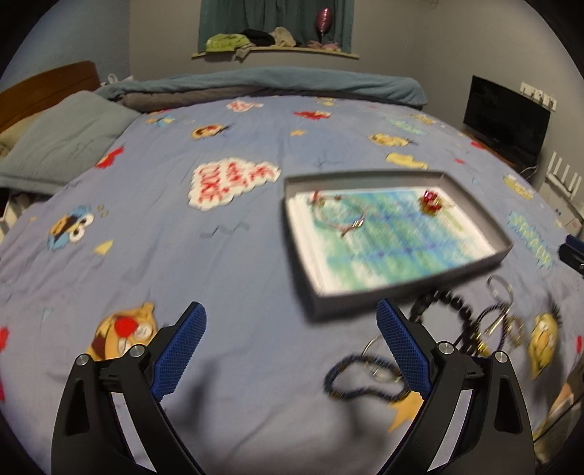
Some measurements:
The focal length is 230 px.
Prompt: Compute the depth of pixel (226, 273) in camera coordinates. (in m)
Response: 0.221 m

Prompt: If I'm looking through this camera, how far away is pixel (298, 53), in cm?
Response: 158.9 cm

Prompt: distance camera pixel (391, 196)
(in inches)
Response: 12.7 in

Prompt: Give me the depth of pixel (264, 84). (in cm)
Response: 88.0 cm

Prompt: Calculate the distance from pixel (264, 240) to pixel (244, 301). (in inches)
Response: 3.1 in

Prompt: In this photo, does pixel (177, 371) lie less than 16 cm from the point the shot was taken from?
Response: Yes

